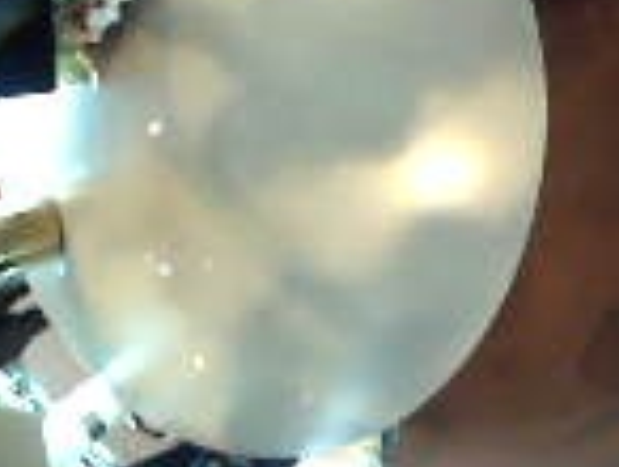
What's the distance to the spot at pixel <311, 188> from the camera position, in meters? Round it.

The spot at pixel <311, 188> sits about 0.25 m away.

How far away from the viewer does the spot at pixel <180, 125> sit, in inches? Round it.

I'd say 11 in.

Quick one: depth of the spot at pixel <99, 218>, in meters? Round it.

Looks like 0.38 m.

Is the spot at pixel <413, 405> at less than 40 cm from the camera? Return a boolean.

true

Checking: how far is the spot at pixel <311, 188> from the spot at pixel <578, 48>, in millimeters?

I'd say 991 mm.

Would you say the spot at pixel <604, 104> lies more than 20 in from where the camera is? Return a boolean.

true

